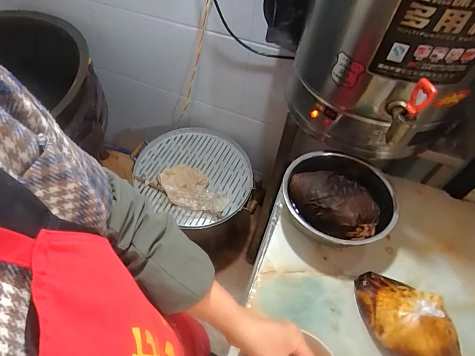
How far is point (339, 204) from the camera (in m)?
0.582
